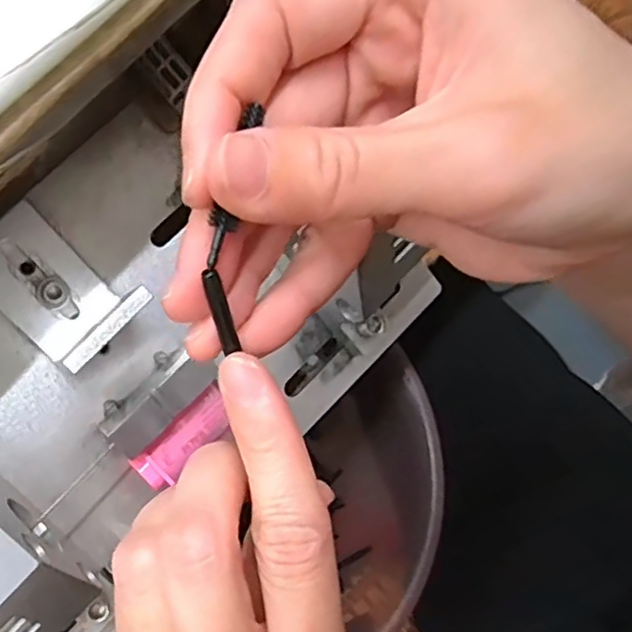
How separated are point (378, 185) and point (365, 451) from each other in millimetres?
477

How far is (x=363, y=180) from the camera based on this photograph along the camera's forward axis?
13.3 cm

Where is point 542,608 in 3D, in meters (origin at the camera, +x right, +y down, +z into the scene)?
(0.132, 0.179, 0.407)

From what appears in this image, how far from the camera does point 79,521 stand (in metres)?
0.248

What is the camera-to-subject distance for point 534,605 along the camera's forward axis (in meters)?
0.411

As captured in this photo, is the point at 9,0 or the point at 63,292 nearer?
the point at 9,0

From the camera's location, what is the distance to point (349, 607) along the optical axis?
512 mm

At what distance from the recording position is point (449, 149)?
131 millimetres

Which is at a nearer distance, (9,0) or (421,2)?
(421,2)

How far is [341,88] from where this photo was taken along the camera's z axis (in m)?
0.150

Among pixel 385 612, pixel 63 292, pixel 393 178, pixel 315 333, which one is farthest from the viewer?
pixel 385 612

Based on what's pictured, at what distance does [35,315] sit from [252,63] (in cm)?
15.3

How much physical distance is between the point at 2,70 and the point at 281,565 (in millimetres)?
143

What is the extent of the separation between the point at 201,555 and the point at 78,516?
0.488 feet

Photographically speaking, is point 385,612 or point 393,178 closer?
point 393,178

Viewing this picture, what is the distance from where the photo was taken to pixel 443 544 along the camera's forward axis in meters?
0.461

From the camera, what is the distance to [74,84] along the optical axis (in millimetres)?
181

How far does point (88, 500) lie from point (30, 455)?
0.031m

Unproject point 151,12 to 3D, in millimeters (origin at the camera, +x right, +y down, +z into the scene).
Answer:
(-49, -87, 189)

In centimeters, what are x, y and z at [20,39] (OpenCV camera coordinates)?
(-7.9, -7.3, 16.5)

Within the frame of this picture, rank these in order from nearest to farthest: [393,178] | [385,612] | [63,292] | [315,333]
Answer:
[393,178]
[63,292]
[315,333]
[385,612]

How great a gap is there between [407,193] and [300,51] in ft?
0.122

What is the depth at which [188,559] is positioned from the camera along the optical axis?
12.5cm
